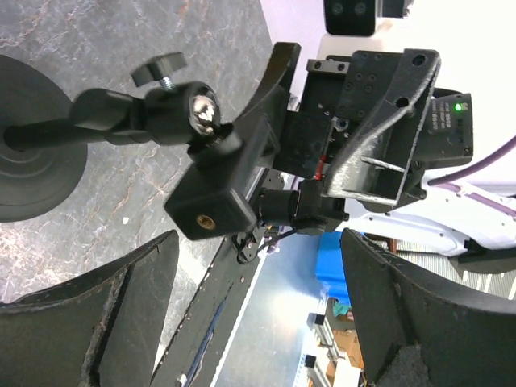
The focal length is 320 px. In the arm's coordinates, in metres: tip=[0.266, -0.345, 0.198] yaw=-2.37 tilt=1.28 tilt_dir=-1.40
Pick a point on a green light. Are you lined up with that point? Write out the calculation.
Green light: pixel (458, 106)
Spot straight below the gripper: (38, 224)
Error right in the image ≈ 0.164 m
Error up in the image ≈ 0.092 m
Image right, in the arm's axes = (cos(yaw), sin(yaw)) = (cos(-2.37), sin(-2.37)) = (-0.717, -0.697)
Image up, in the arm's axes = (-sin(yaw), cos(yaw)) = (0.697, -0.717)
Move = error right * image right + error up * image up = 0.164 * (-0.717, -0.697) + 0.092 * (0.697, -0.717) = (-0.053, -0.180) m
Target = tip + move = (0.266, -0.345) + (-0.053, -0.180) = (0.213, -0.525) m
Length of the move = sqrt((-0.053)^2 + (-0.180)^2) = 0.188 m
Lined up (within 0.02 m)? 0.188 >= 0.02, so no
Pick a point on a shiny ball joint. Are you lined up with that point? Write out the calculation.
Shiny ball joint: pixel (202, 109)
Spot straight below the gripper: (38, 224)
Error right in the image ≈ -0.025 m (as if seen from straight overhead; perspective puts the point's pixel right of the landing spot)
Error up in the image ≈ 0.055 m
Image right, in the arm's axes = (cos(yaw), sin(yaw)) = (cos(-2.37), sin(-2.37)) = (-0.717, -0.697)
Image up, in the arm's axes = (-sin(yaw), cos(yaw)) = (0.697, -0.717)
Move = error right * image right + error up * image up = -0.025 * (-0.717, -0.697) + 0.055 * (0.697, -0.717) = (0.056, -0.022) m
Target = tip + move = (0.266, -0.345) + (0.056, -0.022) = (0.322, -0.367) m
Length of the move = sqrt(0.056^2 + (-0.022)^2) = 0.060 m
Lined up (within 0.02 m)? 0.060 >= 0.02, so no
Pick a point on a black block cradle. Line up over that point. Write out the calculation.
Black block cradle: pixel (217, 208)
Spot straight below the gripper: (38, 224)
Error right in the image ≈ -0.026 m (as if seen from straight overhead; perspective puts the point's pixel right of the landing spot)
Error up in the image ≈ 0.012 m
Image right, in the arm's axes = (cos(yaw), sin(yaw)) = (cos(-2.37), sin(-2.37)) = (-0.717, -0.697)
Image up, in the arm's axes = (-sin(yaw), cos(yaw)) = (0.697, -0.717)
Move = error right * image right + error up * image up = -0.026 * (-0.717, -0.697) + 0.012 * (0.697, -0.717) = (0.027, 0.010) m
Target = tip + move = (0.266, -0.345) + (0.027, 0.010) = (0.293, -0.335) m
Length of the move = sqrt(0.027^2 + 0.010^2) = 0.029 m
Already lined up (within 0.02 m)? 0.029 >= 0.02, so no
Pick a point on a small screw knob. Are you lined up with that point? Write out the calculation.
Small screw knob: pixel (159, 68)
Spot straight below the gripper: (38, 224)
Error right in the image ≈ -0.041 m (as if seen from straight overhead; perspective puts the point's pixel right of the landing spot)
Error up in the image ≈ 0.068 m
Image right, in the arm's axes = (cos(yaw), sin(yaw)) = (cos(-2.37), sin(-2.37)) = (-0.717, -0.697)
Image up, in the arm's axes = (-sin(yaw), cos(yaw)) = (0.697, -0.717)
Move = error right * image right + error up * image up = -0.041 * (-0.717, -0.697) + 0.068 * (0.697, -0.717) = (0.077, -0.020) m
Target = tip + move = (0.266, -0.345) + (0.077, -0.020) = (0.343, -0.365) m
Length of the move = sqrt(0.077^2 + (-0.020)^2) = 0.080 m
Lined up (within 0.02 m)? 0.080 >= 0.02, so no
